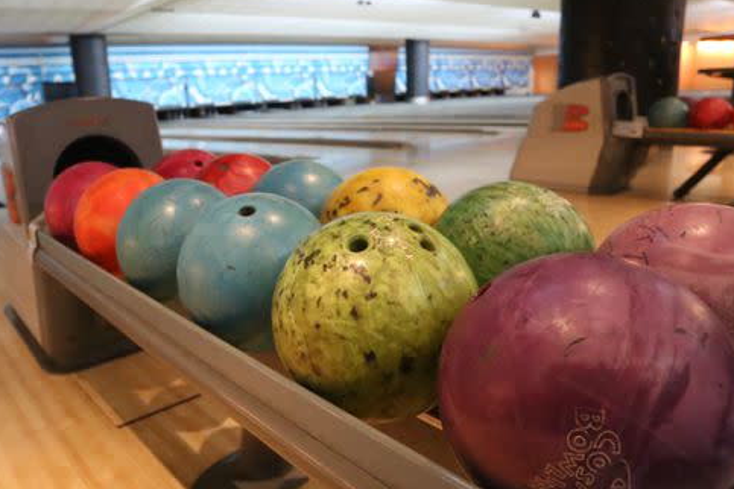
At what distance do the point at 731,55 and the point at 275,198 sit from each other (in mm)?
22293

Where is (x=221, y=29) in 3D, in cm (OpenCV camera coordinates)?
(-345, -506, 1414)

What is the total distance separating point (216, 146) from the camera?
28.0 feet

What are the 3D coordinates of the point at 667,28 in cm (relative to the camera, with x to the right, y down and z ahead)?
(197, -144, 441)

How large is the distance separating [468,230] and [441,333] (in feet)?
1.02

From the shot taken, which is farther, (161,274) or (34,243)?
(34,243)

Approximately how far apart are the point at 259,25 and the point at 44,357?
13.4m

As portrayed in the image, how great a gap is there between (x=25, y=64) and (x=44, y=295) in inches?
578

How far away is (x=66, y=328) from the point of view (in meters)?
1.76

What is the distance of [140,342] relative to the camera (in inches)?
44.3

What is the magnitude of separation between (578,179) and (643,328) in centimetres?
364

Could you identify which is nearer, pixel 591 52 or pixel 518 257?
pixel 518 257

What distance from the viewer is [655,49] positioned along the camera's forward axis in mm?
4418

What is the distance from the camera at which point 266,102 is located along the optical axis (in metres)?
18.3

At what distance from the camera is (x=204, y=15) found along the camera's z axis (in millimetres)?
12419

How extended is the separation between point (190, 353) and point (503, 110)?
1336 centimetres

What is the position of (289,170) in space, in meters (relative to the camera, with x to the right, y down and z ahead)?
(-0.20, -0.19, 1.55)

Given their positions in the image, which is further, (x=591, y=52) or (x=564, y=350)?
(x=591, y=52)

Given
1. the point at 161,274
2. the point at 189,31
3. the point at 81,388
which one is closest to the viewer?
the point at 161,274

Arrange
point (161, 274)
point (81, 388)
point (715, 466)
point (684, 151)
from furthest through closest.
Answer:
1. point (684, 151)
2. point (81, 388)
3. point (161, 274)
4. point (715, 466)

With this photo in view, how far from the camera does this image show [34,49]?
13760 millimetres

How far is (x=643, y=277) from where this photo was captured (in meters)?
0.66

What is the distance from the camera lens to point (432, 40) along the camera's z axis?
19880 millimetres
